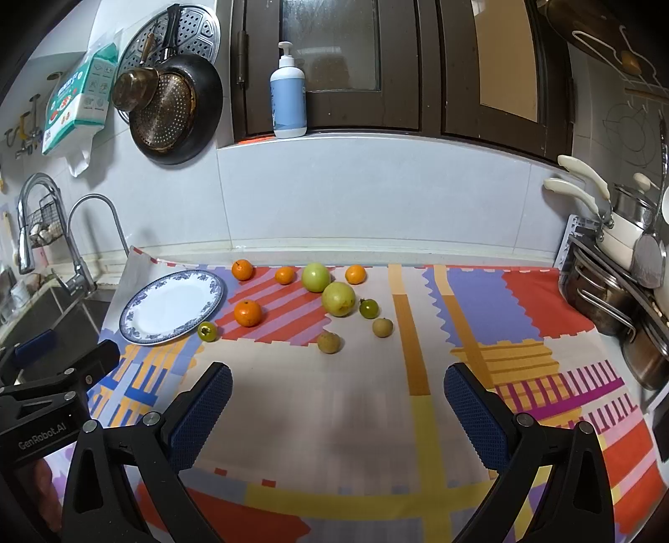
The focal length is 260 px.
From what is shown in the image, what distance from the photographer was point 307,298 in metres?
0.421

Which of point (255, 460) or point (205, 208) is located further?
point (205, 208)

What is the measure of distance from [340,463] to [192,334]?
0.936 ft

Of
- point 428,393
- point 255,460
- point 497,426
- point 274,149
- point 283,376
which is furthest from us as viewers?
point 274,149

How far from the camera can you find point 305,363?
310 mm

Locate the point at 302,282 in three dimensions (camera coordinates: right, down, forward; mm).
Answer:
(-65, -9, 462)

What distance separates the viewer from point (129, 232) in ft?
1.586

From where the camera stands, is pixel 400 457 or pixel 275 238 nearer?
pixel 400 457

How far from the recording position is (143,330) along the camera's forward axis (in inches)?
13.63

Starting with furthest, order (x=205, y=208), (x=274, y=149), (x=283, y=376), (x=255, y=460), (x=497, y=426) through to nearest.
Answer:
(x=205, y=208)
(x=274, y=149)
(x=283, y=376)
(x=255, y=460)
(x=497, y=426)

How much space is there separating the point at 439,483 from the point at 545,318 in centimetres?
35.7

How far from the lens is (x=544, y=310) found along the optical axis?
0.369 metres

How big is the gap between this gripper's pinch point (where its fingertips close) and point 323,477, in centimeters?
15.1

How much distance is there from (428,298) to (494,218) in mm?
215

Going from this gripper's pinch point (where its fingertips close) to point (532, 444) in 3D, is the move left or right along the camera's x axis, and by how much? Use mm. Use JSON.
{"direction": "right", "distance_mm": 55}

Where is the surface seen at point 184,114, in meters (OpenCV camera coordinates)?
(-0.260, -0.292, 0.304)

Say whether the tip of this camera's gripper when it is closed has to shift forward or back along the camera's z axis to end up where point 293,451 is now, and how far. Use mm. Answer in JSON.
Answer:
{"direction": "forward", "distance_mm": 83}

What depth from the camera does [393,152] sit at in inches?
14.89

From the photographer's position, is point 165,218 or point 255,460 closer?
point 255,460

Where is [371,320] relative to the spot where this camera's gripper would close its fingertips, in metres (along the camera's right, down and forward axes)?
(0.048, 0.012, 0.245)

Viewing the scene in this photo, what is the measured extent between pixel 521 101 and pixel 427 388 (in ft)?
1.900

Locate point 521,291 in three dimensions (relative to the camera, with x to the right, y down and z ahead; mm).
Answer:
(361, 8, 418)

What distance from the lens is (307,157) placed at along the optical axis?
393mm

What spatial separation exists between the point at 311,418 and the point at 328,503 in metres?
0.096

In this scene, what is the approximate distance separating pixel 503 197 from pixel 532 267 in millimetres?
177

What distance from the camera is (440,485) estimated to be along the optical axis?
0.567 feet

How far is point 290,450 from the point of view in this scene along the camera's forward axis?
21.3 centimetres
